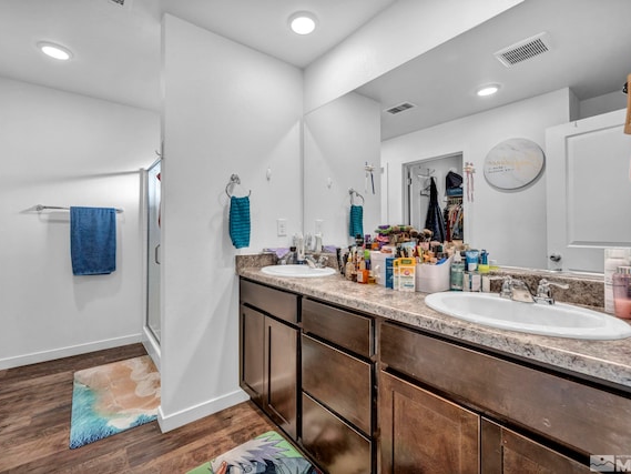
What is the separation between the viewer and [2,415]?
1.79 m

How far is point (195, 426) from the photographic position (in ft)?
5.80

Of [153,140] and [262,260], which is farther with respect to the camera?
[153,140]

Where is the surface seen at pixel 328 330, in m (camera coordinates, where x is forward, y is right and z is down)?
(1.28, 0.05, 0.40)

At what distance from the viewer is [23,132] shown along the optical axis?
8.06 ft

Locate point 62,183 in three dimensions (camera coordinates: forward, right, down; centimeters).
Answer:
(262, -229, -48)

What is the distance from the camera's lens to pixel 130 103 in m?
2.88

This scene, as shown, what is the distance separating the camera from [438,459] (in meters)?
0.90

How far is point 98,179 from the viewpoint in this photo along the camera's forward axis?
9.13ft

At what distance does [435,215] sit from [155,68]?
2.34m

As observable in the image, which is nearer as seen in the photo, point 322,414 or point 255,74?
point 322,414

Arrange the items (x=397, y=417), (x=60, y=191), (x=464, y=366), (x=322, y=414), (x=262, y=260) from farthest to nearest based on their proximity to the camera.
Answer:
(x=60, y=191)
(x=262, y=260)
(x=322, y=414)
(x=397, y=417)
(x=464, y=366)

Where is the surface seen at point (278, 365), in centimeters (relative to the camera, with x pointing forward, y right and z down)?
(161, -20, 69)

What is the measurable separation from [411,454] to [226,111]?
2029 mm

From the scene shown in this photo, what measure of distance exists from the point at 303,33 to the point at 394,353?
1966 millimetres

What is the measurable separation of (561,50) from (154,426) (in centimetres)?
272

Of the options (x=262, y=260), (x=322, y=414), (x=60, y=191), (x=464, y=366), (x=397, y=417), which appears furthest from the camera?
(x=60, y=191)

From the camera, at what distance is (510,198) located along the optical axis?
1329 mm

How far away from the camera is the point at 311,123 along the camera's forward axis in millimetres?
2312

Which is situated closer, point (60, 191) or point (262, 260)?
point (262, 260)

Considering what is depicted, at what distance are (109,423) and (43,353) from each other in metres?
1.40

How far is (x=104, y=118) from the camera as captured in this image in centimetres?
280

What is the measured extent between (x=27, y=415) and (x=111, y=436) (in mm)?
670
